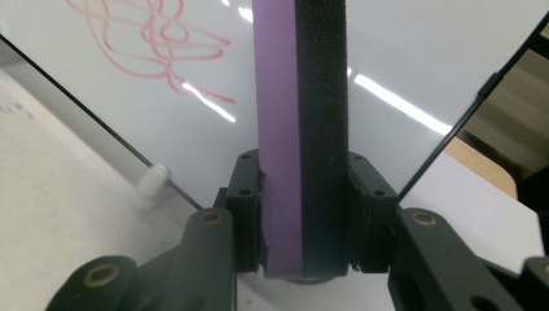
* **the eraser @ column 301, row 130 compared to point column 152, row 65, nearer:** The eraser @ column 301, row 130
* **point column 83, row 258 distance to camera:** 15.3 centimetres
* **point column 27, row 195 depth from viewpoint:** 16.3 centimetres
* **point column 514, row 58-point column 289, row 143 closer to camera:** Point column 289, row 143
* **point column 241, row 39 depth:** 16.0 centimetres
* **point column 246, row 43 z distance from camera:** 15.9 centimetres
